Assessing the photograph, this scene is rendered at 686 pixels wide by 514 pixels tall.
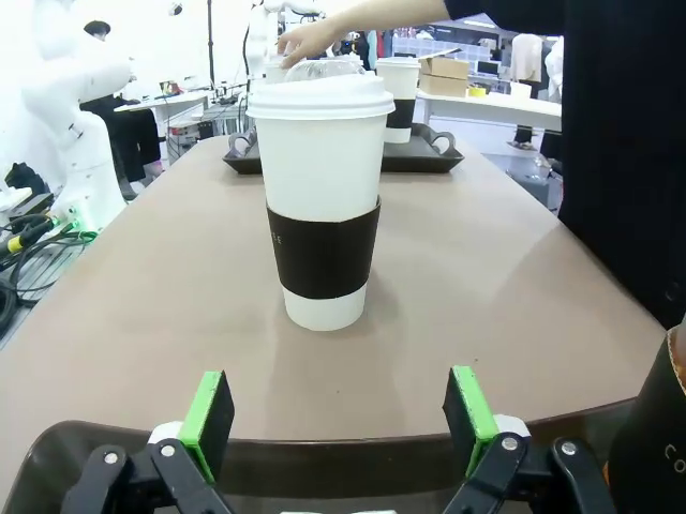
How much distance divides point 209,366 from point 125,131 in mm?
2746

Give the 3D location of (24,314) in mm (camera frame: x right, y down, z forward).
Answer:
(-542, 81, 495)

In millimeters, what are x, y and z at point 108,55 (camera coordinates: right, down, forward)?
(-479, -430, 604)

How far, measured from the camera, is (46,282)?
578 mm

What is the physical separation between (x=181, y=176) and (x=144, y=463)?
601mm

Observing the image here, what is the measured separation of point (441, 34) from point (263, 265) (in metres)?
5.858

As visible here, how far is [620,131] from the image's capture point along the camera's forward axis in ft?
0.988

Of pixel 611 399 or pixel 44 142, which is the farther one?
pixel 44 142

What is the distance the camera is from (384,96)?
0.202 m

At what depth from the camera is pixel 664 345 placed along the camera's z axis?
0.346 feet

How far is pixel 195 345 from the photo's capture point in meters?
0.264

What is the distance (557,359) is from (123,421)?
0.297 metres

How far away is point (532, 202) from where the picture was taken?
0.511 meters

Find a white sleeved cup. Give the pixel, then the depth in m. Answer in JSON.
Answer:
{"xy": [322, 203], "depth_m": 0.221}

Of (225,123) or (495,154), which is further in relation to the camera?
(495,154)

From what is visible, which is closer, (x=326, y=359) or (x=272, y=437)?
(x=272, y=437)

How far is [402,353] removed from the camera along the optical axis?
0.260 meters

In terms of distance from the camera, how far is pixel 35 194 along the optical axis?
78.17 inches
